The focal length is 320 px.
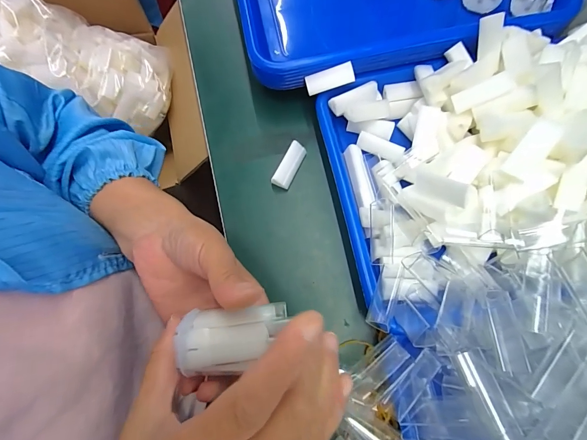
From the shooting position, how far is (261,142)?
339 mm

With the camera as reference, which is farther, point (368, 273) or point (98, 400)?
point (368, 273)

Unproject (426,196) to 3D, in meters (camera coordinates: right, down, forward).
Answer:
(0.112, -0.019, 0.264)

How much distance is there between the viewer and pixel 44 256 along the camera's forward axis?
0.654 feet

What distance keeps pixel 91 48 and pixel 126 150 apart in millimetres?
342

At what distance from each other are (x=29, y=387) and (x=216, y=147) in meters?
0.235

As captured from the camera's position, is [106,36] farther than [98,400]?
Yes

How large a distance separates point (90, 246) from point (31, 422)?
0.108 meters

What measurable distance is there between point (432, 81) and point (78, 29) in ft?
1.796

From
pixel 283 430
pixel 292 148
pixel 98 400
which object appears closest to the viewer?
pixel 283 430

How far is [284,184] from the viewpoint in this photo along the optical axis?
313 millimetres

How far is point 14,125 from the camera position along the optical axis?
252 millimetres

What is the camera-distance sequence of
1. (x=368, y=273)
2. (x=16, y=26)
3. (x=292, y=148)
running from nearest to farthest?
1. (x=368, y=273)
2. (x=292, y=148)
3. (x=16, y=26)

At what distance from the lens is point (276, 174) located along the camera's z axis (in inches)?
12.12

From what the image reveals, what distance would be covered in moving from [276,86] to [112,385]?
0.287 metres

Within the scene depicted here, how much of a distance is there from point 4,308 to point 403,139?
33.5cm

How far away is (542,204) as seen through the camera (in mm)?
222

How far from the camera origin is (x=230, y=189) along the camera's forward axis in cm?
31.6

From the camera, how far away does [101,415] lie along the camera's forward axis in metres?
0.214

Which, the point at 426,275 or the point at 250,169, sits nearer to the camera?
the point at 426,275

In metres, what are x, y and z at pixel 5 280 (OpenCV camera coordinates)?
(-0.152, 0.032, 0.173)

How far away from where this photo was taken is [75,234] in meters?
0.222

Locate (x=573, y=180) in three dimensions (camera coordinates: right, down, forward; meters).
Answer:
(0.214, -0.030, 0.237)
